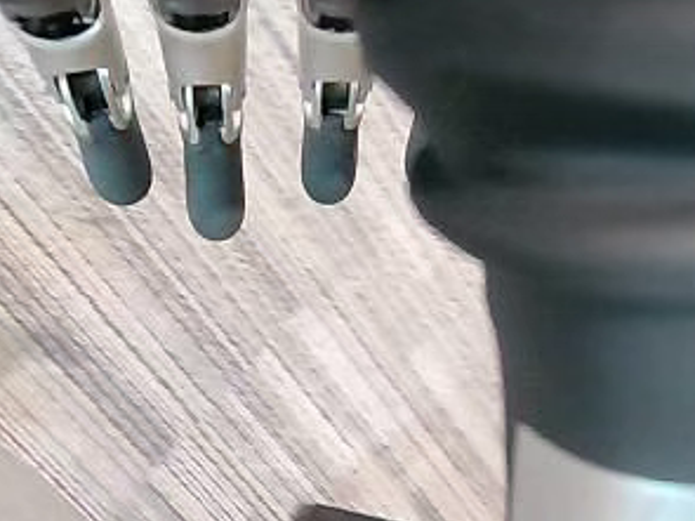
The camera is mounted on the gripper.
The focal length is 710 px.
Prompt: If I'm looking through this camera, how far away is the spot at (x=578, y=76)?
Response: 4.8 centimeters.

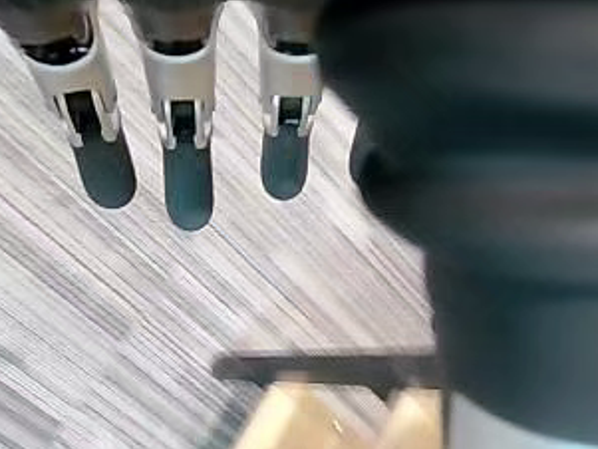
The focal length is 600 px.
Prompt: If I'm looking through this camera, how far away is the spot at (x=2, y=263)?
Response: 51.0 centimeters.

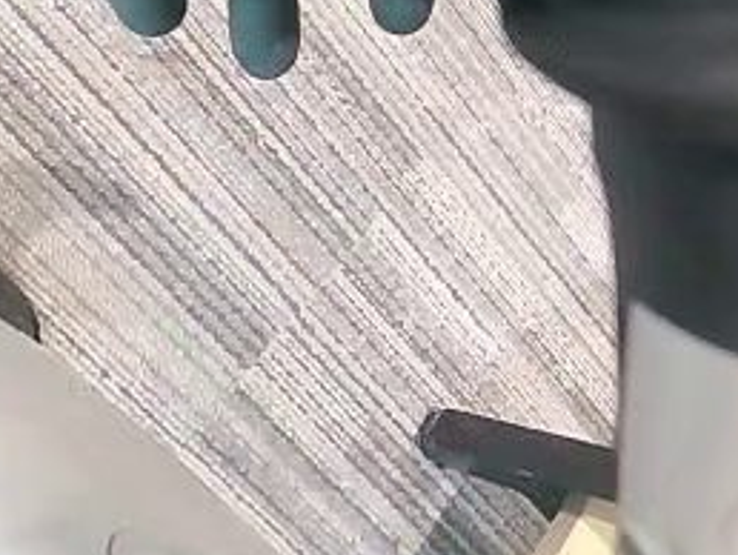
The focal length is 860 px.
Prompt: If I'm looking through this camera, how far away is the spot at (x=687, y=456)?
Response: 5.8 centimeters.

